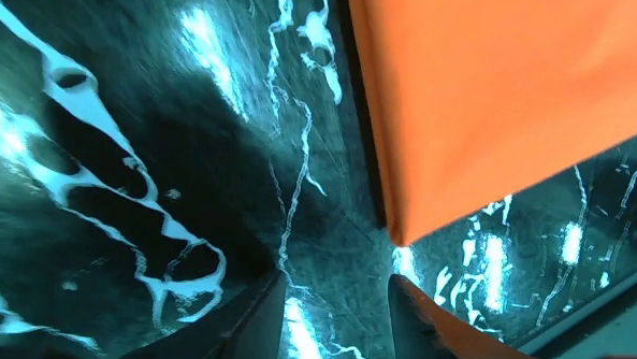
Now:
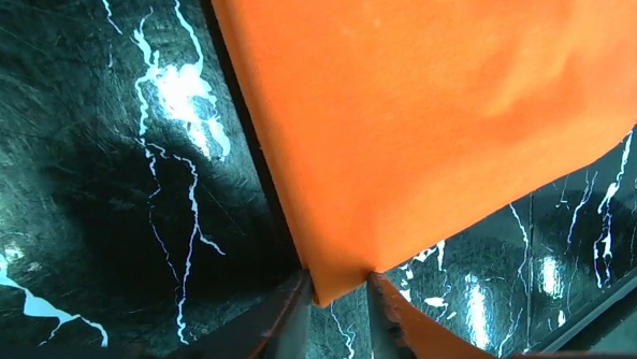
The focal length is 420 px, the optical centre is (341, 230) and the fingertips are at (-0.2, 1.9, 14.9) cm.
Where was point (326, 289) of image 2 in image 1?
[410, 230]
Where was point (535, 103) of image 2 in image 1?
[621, 63]
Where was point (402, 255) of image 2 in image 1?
[475, 204]
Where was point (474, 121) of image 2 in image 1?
[563, 78]
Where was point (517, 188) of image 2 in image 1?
[588, 147]
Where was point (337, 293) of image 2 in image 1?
[417, 235]
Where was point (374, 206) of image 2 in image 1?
[463, 154]
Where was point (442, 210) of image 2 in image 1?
[520, 162]
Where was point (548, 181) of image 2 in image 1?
[615, 142]
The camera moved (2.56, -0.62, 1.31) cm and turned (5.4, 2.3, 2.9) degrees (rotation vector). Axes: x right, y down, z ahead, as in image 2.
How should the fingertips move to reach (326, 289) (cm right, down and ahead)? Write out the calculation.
In image 1: (410, 230)
Lens distortion: small
Without the rotation = (410, 230) rotated by (-5.4, -2.3, -2.9) degrees = (394, 267)
Shift in x = 394 - 326 = 68 px
Pixels from centre = 394 - 341 = 53 px
Depth = (focal length × move right - pixels from centre × move ahead) / shift = (420 × 2.56 - 53 × 1.31) / 68 = (1075.2 - 69.43) / 68 = 1005.77 / 68 = 14.8 cm
Right of the camera = (x - centre x) × depth / focal length = (326 - 341) × 14.8 / 420 = -0.5 cm
Down from the camera = (y - centre y) × depth / focal length = (289 - 230) × 14.8 / 420 = 2.1 cm
Offset = (right, down, depth) - fingertips = (-0.5, 2.1, 14.8) - (-0.2, 1.9, 14.9) = (-0.3, 0.2, -0.1) cm
Between the fingers? yes
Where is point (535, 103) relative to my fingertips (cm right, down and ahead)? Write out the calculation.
In image 1: (621, 63)
Lens distortion: small
Without the rotation = (621, 63) rotated by (-5.4, -2.3, -2.9) degrees = (581, 98)
Shift in x = 581 - 535 = 46 px
Pixels from centre = 581 - 341 = 240 px
Depth = (focal length × move right - pixels from centre × move ahead) / shift = (420 × 2.56 - 240 × 1.31) / 46 = (1075.2 - 314.4) / 46 = 760.8 / 46 = 16.5 cm
Right of the camera = (x - centre x) × depth / focal length = (535 - 341) × 16.5 / 420 = 7.6 cm
Down from the camera = (y - centre y) × depth / focal length = (103 - 230) × 16.5 / 420 = -5.0 cm
Offset = (right, down, depth) - fingertips = (7.6, -5.0, 16.5) - (-0.2, 1.9, 14.9) = (7.8, -6.9, 1.6) cm
Between the fingers? no
